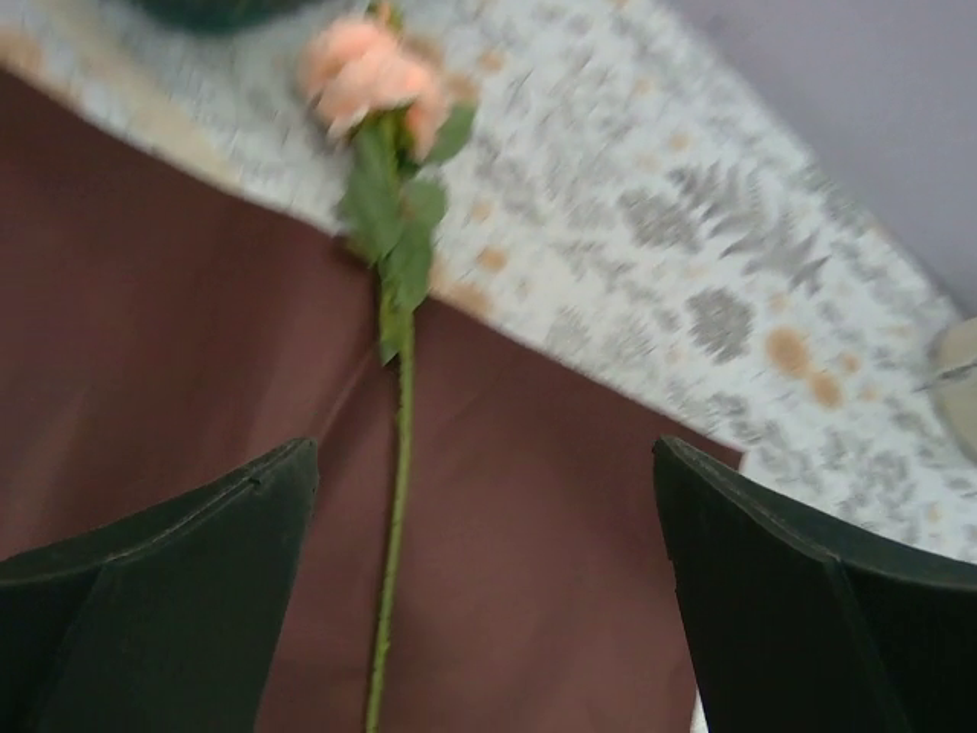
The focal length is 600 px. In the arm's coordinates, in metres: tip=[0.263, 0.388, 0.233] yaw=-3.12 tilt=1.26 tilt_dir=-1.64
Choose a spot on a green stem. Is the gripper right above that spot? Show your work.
Green stem: at (405, 416)
Where the gripper would land: (394, 537)
Error right in the image: about 0.001 m
Error up in the image: about 0.068 m
Image right, in the arm's axes = (cos(yaw), sin(yaw)) = (cos(-3.12), sin(-3.12)) = (-1.000, -0.022)
Image up, in the arm's axes = (-sin(yaw), cos(yaw)) = (0.022, -1.000)
Move = error right * image right + error up * image up = 0.001 * (-1.000, -0.022) + 0.068 * (0.022, -1.000) = (0.000, -0.068) m
New position = tip + move = (0.263, 0.388) + (0.000, -0.068) = (0.263, 0.320) m
Distance to move = sqrt(0.000^2 + (-0.068)^2) = 0.068 m
Lined up (within 0.02 m)? 0.068 >= 0.02, so no
